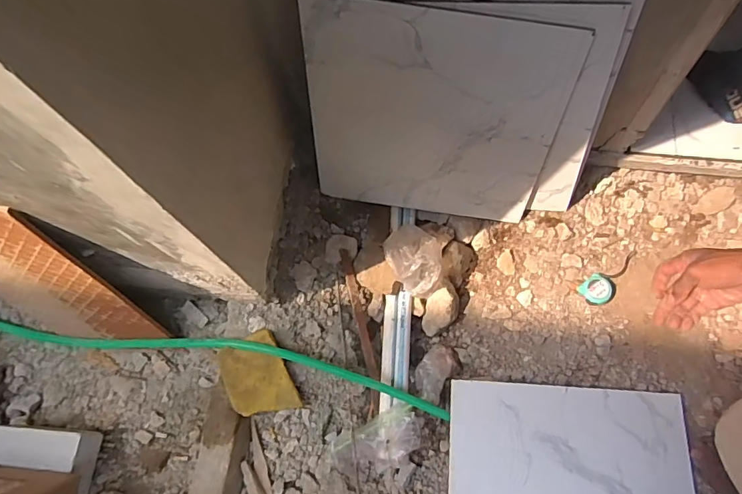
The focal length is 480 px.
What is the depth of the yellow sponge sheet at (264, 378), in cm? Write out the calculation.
Endpoints: (258, 330), (293, 410)
True span ≈ 18.2 cm
Span in the image = sqrt((293 - 258)^2 + (410 - 330)^2) = 87 px
Depth = focal length * true span / span in the image = 480 * 18.2 / 87 = 100.4 cm
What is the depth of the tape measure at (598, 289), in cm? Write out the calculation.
Endpoints: (577, 289), (615, 289)
True span ≈ 8.9 cm
Span in the image = 615 - 577 = 38 px
Depth = focal length * true span / span in the image = 480 * 8.9 / 38 = 112.4 cm
